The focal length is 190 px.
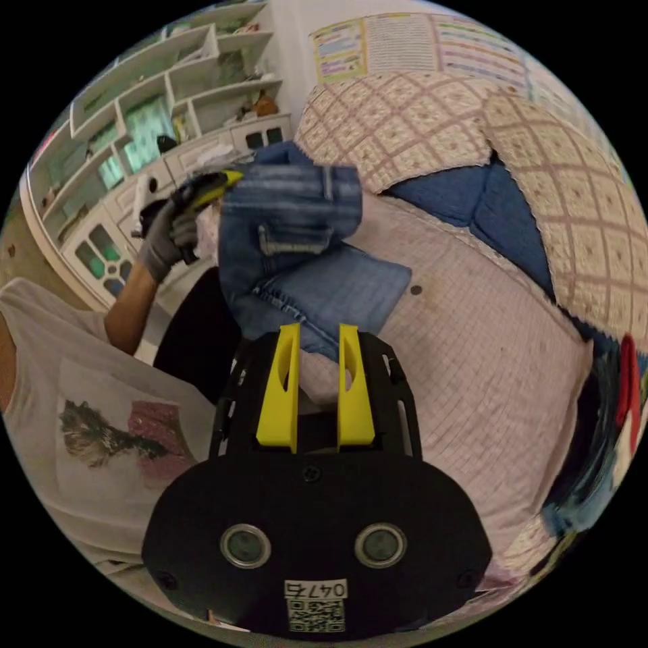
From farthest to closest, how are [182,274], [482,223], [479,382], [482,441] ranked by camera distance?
1. [182,274]
2. [482,223]
3. [479,382]
4. [482,441]

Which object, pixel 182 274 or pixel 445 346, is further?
pixel 182 274

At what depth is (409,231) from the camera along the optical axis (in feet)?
1.858

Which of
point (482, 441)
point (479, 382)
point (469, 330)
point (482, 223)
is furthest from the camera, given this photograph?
point (482, 223)

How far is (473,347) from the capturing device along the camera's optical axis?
354mm

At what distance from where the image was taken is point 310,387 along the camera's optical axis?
0.376 m

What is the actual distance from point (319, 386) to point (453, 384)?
0.906 feet

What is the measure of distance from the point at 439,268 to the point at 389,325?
25.8 centimetres

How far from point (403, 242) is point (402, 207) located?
0.947ft

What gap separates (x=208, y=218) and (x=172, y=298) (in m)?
1.037

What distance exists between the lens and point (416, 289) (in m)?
0.443

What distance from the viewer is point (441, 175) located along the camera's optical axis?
0.498 m

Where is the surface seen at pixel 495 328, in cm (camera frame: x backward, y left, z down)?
(-36.8, -42.7, 0.1)

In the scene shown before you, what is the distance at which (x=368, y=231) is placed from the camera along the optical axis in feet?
1.866

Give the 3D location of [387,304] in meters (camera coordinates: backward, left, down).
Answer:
(-0.406, -0.132, -0.053)

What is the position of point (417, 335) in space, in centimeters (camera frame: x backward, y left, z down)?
(-38.3, -19.4, 1.5)

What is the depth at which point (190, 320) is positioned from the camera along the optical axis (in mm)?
478

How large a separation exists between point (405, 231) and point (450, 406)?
1.804 ft

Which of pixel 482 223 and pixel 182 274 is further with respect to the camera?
pixel 182 274

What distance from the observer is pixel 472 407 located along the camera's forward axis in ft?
0.968

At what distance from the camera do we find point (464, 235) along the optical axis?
1.877 feet

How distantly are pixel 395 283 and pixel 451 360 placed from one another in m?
0.217

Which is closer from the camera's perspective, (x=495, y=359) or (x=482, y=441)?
(x=482, y=441)
